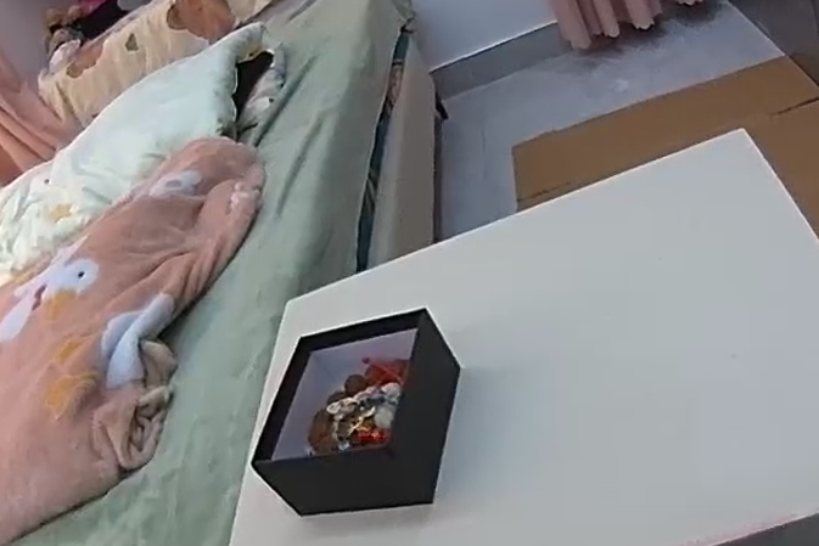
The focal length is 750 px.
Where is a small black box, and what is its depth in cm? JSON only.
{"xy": [397, 472], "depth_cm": 43.1}
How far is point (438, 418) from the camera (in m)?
0.47
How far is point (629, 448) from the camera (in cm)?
41.6
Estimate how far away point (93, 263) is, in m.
0.78
